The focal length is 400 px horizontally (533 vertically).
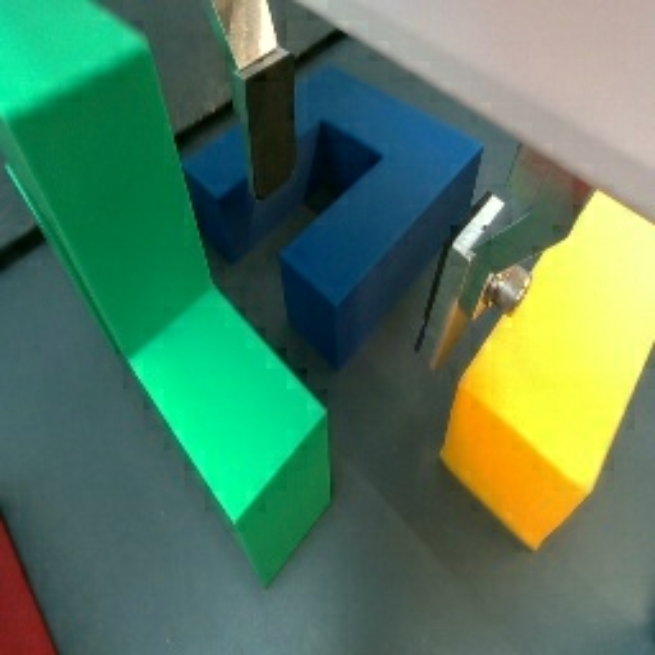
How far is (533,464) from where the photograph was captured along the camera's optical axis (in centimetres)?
10.6

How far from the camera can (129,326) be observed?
4.29 inches

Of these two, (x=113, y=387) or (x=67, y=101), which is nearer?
(x=67, y=101)

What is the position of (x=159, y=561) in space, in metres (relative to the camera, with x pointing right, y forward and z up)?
(-0.052, 0.129, -0.056)

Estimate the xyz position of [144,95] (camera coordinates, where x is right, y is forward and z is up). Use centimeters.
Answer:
(-3.9, 8.8, 3.9)

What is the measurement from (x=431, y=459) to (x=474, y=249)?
61 millimetres

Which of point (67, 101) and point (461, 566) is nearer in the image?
point (67, 101)

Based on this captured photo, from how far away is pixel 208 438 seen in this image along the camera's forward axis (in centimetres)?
10.0

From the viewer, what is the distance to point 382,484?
138mm

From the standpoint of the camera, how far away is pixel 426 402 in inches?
6.02

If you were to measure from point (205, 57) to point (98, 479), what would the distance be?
20.0cm

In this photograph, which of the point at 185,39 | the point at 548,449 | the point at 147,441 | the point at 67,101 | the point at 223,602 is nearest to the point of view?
the point at 67,101

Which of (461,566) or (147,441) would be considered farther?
(147,441)

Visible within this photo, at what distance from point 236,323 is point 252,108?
6.9cm

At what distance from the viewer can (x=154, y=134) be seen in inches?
3.65

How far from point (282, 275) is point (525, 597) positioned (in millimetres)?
115

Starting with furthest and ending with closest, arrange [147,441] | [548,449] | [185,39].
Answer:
1. [185,39]
2. [147,441]
3. [548,449]

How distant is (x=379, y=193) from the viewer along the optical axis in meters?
0.167

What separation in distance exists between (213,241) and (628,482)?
0.604ft

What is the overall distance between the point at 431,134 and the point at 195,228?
0.124m

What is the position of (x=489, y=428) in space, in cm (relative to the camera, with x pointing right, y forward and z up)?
(4.8, 11.3, -2.1)

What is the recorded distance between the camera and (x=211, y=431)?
0.330 feet

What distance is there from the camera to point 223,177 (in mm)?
177
